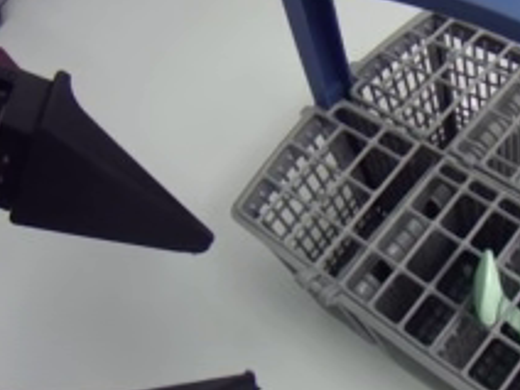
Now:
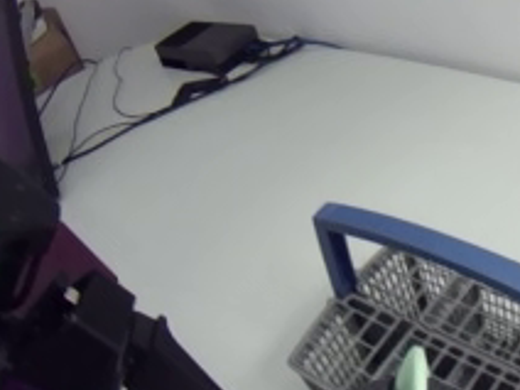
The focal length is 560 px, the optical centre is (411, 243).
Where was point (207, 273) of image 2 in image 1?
[156, 88]
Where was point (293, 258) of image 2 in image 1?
[266, 65]
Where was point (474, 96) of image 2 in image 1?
out of view
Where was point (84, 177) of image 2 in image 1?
out of view
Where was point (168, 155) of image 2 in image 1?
out of view
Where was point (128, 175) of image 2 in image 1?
out of view
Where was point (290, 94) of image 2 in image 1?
out of view
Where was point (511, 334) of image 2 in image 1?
out of view
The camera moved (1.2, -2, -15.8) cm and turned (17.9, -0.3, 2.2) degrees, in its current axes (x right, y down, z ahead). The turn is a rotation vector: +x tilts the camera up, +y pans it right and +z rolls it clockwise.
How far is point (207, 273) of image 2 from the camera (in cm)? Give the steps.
In image 1: (156, 88)
Lens distortion: too large to triangulate
Depth by eye ≈ 63.6 cm
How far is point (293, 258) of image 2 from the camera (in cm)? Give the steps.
In image 1: (266, 65)
Lens distortion: too large to triangulate
Depth by eye ≈ 62.7 cm
